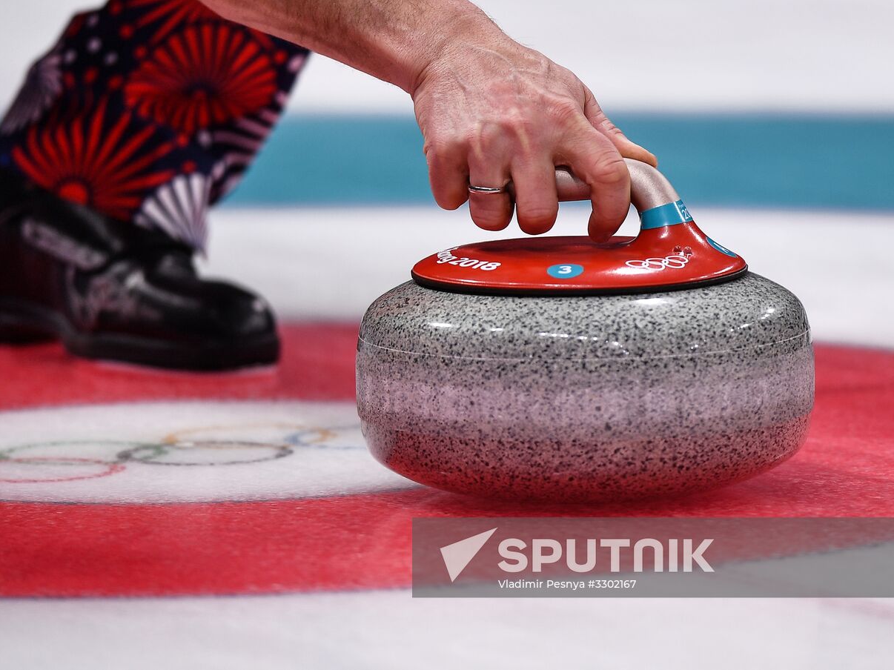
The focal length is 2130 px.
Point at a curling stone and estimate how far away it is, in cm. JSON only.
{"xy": [587, 363], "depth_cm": 117.1}
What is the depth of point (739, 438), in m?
1.20
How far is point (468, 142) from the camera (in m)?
1.27
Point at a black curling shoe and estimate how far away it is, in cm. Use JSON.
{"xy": [76, 279], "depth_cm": 175.9}
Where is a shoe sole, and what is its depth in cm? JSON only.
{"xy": [79, 344], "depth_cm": 175.2}
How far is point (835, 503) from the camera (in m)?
1.25
